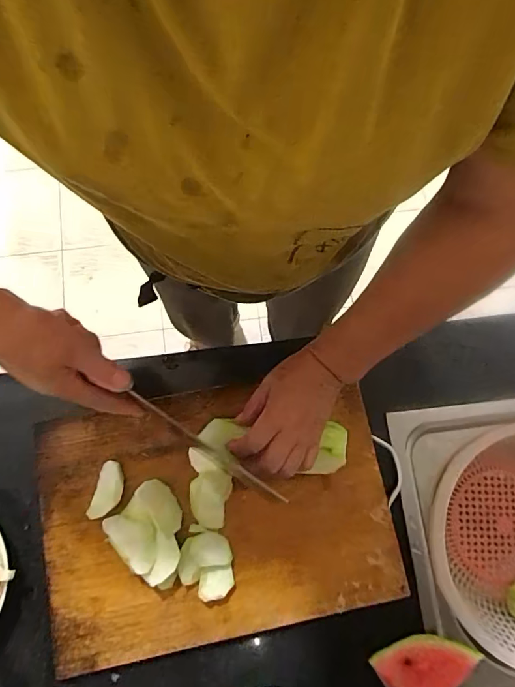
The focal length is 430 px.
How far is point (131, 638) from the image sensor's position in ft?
1.472

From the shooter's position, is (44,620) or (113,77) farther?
(44,620)

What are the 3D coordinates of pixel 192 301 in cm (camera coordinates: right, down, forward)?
(-13.3, -8.6, 87.5)

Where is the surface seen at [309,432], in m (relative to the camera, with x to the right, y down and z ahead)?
(0.051, 0.086, 0.417)

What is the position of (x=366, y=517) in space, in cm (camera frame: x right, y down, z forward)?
(12.0, 19.2, 47.5)

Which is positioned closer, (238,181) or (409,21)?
(409,21)

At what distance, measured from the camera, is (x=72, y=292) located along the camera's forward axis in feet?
4.236

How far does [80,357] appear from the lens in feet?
1.107

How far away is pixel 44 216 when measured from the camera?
1346 millimetres

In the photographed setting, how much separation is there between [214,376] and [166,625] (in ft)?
0.877

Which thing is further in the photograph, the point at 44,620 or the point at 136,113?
the point at 44,620

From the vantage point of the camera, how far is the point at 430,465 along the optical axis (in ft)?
1.674

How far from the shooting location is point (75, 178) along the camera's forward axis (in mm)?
236

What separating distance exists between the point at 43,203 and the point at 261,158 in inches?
54.45

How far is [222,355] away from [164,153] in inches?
13.11

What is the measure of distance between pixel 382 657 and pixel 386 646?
0.012 m

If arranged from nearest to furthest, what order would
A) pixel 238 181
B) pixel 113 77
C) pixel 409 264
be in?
pixel 113 77 → pixel 238 181 → pixel 409 264

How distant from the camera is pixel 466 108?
17.9 cm

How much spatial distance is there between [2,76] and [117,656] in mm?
513

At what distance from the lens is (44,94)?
0.618ft

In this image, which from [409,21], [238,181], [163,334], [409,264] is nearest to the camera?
[409,21]

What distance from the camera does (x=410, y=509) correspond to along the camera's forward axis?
48.7 cm

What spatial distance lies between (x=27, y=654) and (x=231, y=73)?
22.74 inches
